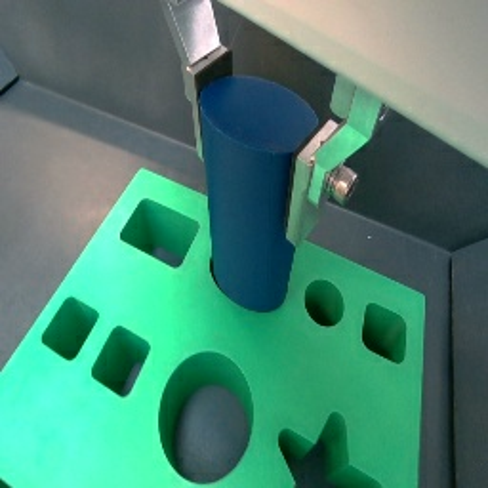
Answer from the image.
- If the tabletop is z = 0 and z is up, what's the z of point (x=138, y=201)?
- 48 mm
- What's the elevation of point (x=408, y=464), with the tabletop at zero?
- 48 mm
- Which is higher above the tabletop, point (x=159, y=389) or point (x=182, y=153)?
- Point (x=159, y=389)
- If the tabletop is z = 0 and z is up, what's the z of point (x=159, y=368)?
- 48 mm
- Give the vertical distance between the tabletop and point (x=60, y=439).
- 48 mm
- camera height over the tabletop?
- 221 mm
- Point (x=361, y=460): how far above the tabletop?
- 48 mm
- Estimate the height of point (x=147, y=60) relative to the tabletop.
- 67 mm
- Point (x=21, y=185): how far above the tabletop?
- 0 mm
